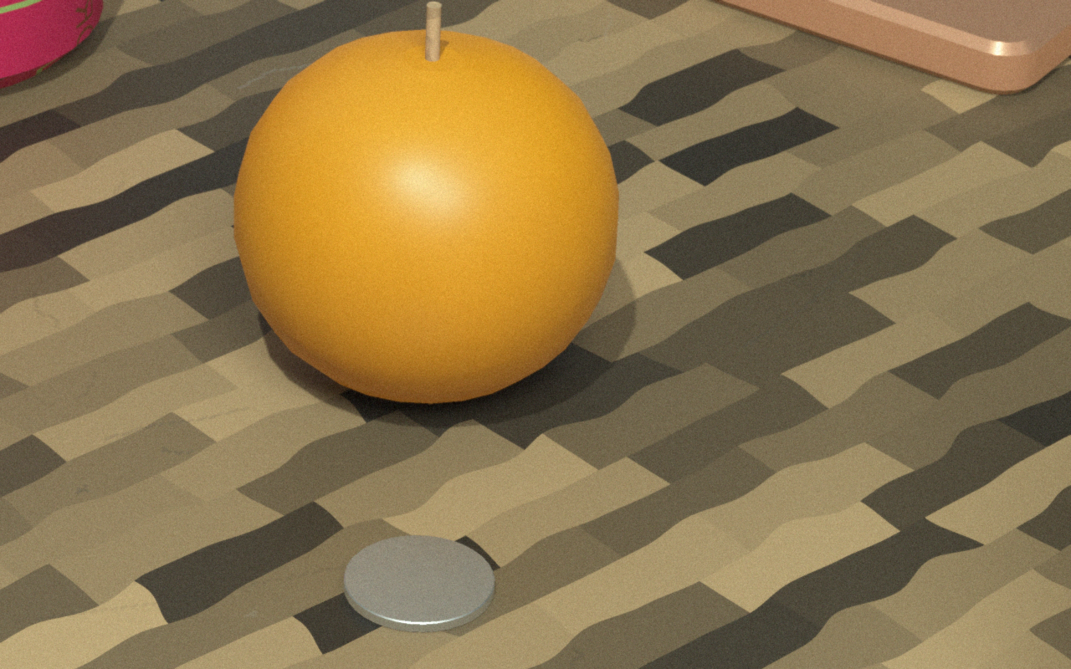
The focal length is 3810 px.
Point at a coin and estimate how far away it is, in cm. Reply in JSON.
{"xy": [418, 584], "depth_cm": 62.3}
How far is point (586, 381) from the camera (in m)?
0.681
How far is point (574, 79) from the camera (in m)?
0.777
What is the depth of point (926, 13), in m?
0.783
